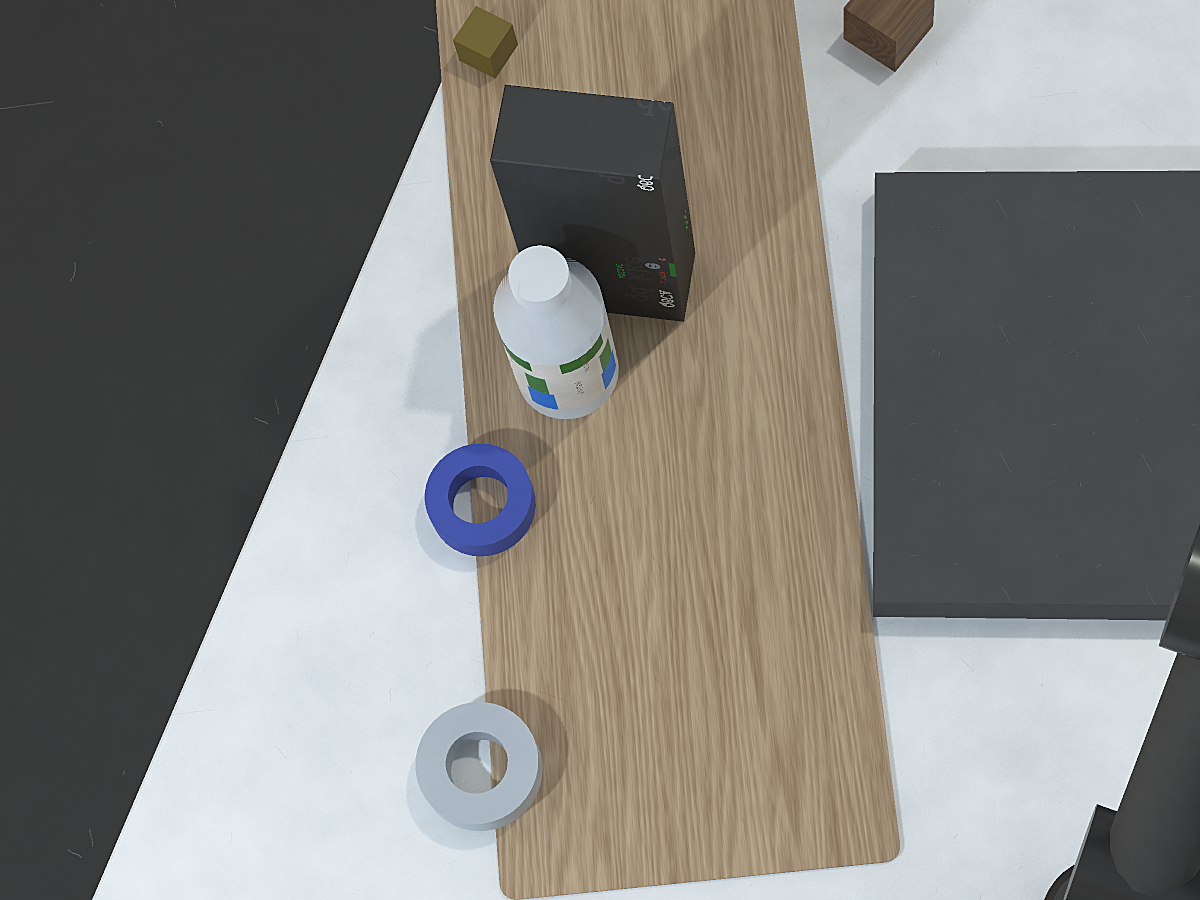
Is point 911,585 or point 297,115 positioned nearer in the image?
point 911,585

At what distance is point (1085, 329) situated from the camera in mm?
1323

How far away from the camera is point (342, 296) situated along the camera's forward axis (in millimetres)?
2197

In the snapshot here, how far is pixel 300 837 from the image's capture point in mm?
1302

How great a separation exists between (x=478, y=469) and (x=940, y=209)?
0.284 meters

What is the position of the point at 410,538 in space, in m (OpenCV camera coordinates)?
(-0.101, 0.047, 1.349)

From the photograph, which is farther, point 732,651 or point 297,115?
point 297,115

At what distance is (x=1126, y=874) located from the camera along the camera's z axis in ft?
3.509

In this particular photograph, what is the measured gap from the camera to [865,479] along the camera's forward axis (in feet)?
4.383

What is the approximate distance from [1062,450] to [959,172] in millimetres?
166

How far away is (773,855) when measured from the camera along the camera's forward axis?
127.3cm

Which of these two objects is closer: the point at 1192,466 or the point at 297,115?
the point at 1192,466

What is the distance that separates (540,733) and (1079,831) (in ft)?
0.911

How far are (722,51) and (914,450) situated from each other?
0.269m

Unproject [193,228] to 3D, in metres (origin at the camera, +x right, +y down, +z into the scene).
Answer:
(-0.360, -0.196, 2.232)

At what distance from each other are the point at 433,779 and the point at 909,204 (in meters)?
0.397

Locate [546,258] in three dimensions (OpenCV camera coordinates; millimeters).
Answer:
(-26, -94, 1245)

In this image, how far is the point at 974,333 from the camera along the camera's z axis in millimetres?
1328

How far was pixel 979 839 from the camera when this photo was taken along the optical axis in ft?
4.162

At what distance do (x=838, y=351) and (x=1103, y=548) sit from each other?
0.182 m

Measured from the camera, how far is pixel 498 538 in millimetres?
1322
